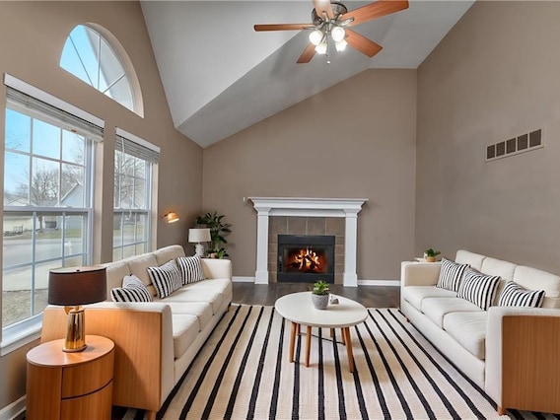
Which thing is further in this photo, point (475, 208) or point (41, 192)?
point (475, 208)

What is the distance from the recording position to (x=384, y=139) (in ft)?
18.4

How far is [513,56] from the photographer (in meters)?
3.15

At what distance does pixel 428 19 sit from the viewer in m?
4.16

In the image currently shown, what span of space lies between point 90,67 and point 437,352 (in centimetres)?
423

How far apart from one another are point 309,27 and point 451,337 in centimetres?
301

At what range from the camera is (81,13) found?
257cm

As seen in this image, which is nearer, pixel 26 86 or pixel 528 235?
pixel 26 86

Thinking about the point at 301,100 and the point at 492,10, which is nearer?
the point at 492,10

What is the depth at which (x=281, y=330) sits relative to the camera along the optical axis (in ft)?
10.9

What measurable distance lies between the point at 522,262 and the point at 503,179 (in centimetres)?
90

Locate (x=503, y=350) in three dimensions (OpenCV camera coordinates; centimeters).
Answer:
(146, 92, 195)

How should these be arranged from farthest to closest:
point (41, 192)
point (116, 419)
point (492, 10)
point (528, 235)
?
1. point (492, 10)
2. point (528, 235)
3. point (41, 192)
4. point (116, 419)

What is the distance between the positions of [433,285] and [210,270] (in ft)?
9.18

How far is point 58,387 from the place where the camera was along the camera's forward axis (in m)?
1.66

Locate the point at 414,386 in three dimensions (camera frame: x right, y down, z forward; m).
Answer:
(1.03, 1.35, 2.29)

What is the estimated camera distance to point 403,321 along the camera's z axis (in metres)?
3.64

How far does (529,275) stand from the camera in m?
2.55

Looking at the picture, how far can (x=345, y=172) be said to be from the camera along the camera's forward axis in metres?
5.64

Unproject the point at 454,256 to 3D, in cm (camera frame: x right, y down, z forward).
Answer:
(247, 66, 425)

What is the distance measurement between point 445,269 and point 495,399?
5.63 ft

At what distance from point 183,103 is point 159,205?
149 centimetres

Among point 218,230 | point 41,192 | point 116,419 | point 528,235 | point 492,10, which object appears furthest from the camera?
point 218,230
